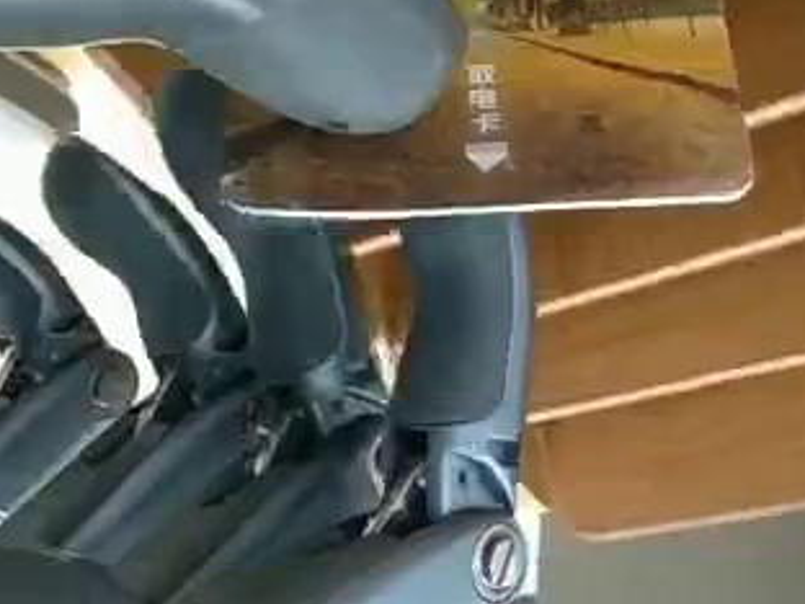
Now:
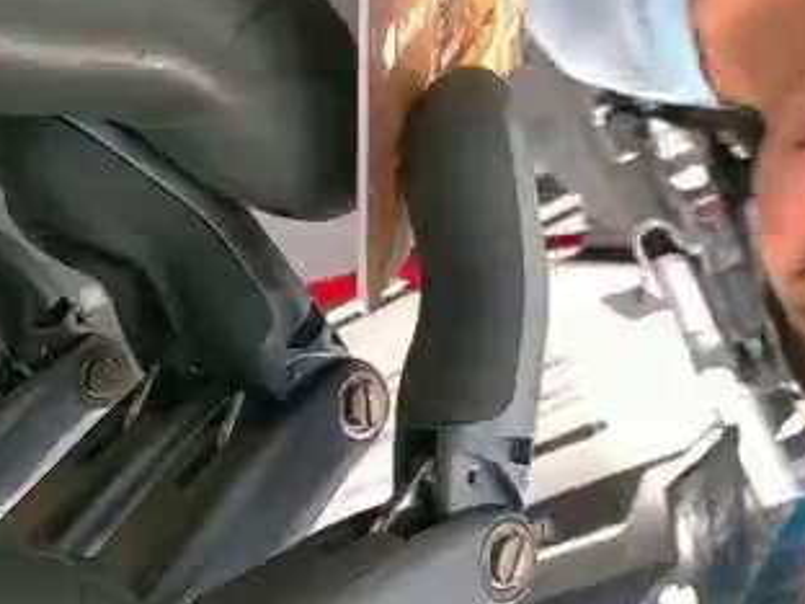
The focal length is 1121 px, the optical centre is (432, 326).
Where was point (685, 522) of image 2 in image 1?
out of view
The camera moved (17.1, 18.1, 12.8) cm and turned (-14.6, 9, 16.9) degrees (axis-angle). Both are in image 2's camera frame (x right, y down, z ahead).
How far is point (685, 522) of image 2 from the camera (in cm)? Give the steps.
Match in image 1: out of view, so can't triangulate
Depth ≈ 487.8 cm
